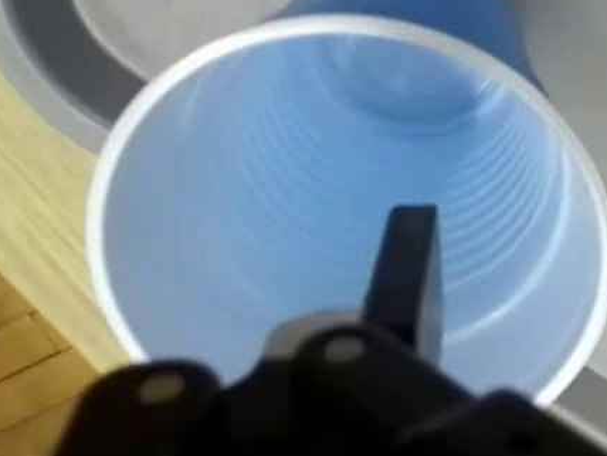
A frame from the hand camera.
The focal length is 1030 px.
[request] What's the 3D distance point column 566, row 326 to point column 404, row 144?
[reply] 108 mm.
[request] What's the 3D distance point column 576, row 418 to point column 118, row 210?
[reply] 186 mm.
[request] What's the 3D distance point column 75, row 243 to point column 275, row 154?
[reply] 111 mm.
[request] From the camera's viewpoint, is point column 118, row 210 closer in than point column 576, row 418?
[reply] Yes.
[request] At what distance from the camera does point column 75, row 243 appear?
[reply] 343 mm.
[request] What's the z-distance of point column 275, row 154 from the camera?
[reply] 253 mm.
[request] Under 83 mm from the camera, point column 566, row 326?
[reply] No.
